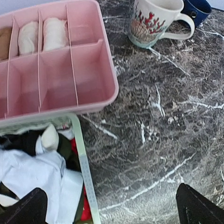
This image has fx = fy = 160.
(1) Which way should I jog the tool to line it up with the green basket seen at (x=82, y=159), left or right?
Solution: left
(2) Sideways, where's the white cloth seen at (x=23, y=170) compared to the fingertips? In millimetres, please. Positive means right.
Solution: -135
(3) What's the remaining forward stroke to the green basket seen at (x=82, y=159)? In millimetres, please.
Solution: 106
(4) How far should I advance the hand so its fingertips are level with the white cloth seen at (x=23, y=170)? In millimetres, please.
Solution: 97
